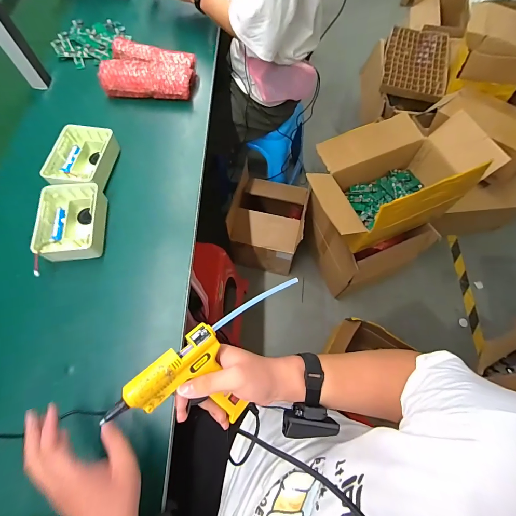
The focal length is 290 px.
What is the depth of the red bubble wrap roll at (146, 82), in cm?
70.8
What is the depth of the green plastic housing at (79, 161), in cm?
62.1
